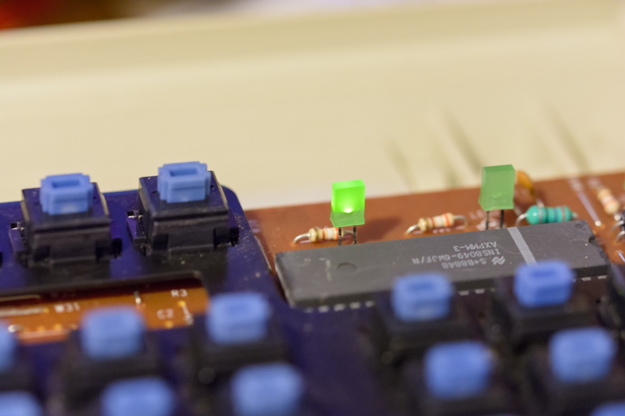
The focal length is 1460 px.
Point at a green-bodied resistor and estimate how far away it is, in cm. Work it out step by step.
Location: (546, 215)
Edges: (516, 219), (577, 214)
Apparent size = √((577 - 516)² + (219 - 214)²) = 61 px
Actual size ≈ 1.0 cm
Depth = focal length · actual size / apparent size = 1460 · 1.0 / 61 = 23.9 cm
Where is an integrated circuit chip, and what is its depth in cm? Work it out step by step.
Location: (433, 255)
Edges: (281, 278), (595, 243)
Apparent size = √((595 - 281)² + (278 - 243)²) = 316 px
Actual size ≈ 4.9 cm
Depth = focal length · actual size / apparent size = 1460 · 4.9 / 316 = 22.6 cm
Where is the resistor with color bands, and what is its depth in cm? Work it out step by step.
Location: (437, 222)
Edges: (406, 230), (465, 216)
Apparent size = √((465 - 406)² + (230 - 216)²) = 61 px
Actual size ≈ 1.0 cm
Depth = focal length · actual size / apparent size = 1460 · 1.0 / 61 = 23.9 cm
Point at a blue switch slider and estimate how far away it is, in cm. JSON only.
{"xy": [267, 390], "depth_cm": 18.8}
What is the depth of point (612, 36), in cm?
31.4
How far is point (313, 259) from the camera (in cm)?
22.5
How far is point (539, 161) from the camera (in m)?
0.313
